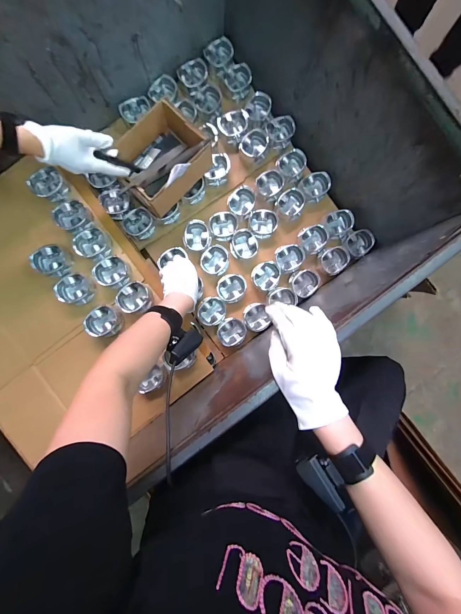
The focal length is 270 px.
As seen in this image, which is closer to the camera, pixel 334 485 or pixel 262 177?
pixel 334 485

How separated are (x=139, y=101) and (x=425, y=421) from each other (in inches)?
56.61

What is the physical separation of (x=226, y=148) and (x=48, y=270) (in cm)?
54.6

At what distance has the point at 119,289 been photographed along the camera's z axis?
2.078 ft

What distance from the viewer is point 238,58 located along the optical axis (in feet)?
2.380

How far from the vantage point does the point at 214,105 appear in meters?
0.718

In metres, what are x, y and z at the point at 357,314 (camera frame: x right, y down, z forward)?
(0.188, 0.011, 0.401)

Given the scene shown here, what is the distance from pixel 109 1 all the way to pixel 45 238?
50.0cm

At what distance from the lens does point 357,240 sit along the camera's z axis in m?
0.731

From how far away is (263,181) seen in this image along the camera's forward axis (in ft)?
2.369

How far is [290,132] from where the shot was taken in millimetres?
713

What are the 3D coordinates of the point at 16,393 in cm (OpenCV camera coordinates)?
(-51.0, 20.6, 64.8)

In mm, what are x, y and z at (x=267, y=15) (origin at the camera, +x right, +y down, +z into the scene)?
(80, -626, 582)

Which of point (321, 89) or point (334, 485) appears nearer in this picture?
point (334, 485)

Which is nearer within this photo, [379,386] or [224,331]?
[379,386]

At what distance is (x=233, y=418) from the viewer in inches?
15.05

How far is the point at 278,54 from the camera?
0.620 meters

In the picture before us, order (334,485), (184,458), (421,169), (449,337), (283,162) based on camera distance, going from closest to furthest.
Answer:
1. (334,485)
2. (184,458)
3. (421,169)
4. (283,162)
5. (449,337)

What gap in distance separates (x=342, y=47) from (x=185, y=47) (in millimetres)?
406

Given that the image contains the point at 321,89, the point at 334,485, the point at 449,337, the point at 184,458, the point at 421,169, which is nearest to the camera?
the point at 334,485

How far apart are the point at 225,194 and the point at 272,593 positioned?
767 mm

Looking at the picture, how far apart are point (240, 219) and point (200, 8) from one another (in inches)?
18.41

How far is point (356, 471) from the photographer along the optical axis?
0.323 m
